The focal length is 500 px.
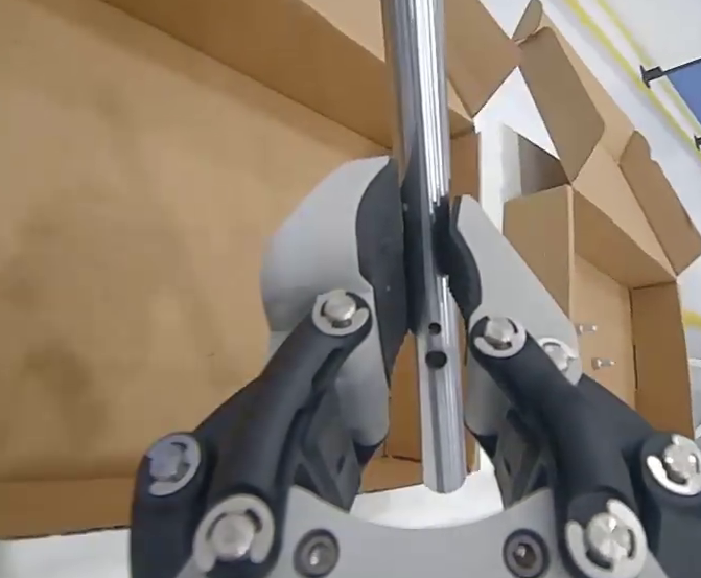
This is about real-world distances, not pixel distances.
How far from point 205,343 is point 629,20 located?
3284 mm

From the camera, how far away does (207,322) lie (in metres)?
0.266

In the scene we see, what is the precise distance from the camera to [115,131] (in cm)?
23.8

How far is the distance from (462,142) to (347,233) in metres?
0.257

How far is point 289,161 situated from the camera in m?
0.308

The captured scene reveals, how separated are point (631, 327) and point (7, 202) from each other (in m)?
0.684

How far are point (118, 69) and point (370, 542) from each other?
249 millimetres

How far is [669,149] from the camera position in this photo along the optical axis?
10.898ft

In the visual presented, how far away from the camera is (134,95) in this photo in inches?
9.60

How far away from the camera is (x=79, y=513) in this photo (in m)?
0.197

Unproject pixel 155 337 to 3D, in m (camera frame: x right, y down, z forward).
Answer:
(-0.090, 0.022, 0.248)

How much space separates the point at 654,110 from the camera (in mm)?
3133

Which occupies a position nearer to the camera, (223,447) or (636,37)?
(223,447)

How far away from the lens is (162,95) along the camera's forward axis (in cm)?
25.4

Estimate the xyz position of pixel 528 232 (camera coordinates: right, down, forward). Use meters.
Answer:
(0.160, -0.049, 0.436)

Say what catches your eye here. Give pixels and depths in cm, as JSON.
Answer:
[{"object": "metal rod", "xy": [417, 69], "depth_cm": 11.3}]

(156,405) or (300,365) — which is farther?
(156,405)

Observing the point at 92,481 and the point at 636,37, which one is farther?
the point at 636,37
